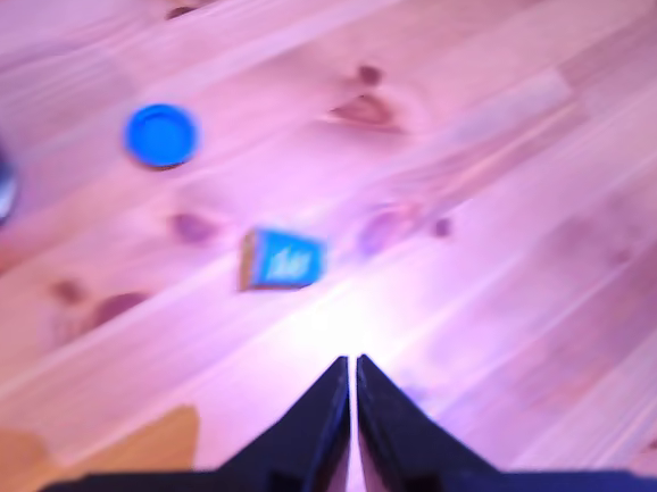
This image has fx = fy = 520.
<question>Tell me whether pixel <605, 17> is closer to the camera than pixel <379, 283>. Yes or no?</question>
<answer>No.</answer>
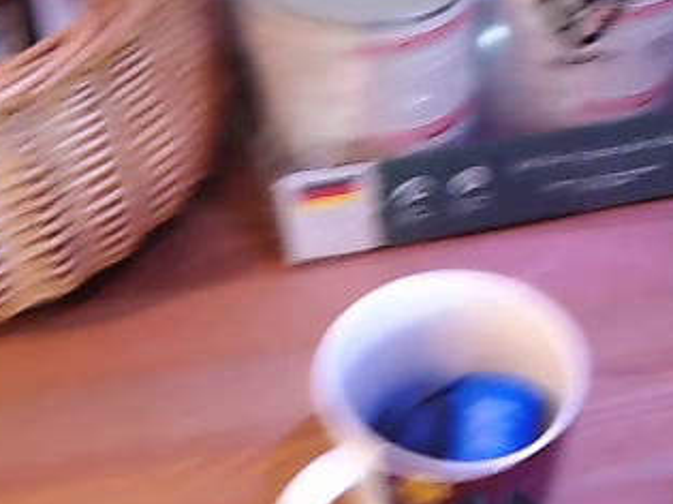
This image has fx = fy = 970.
<question>Tell me whether pixel <571, 291> is closer to the camera than the upright navy mug at <441, 413>. Yes or no?</question>
<answer>No.</answer>
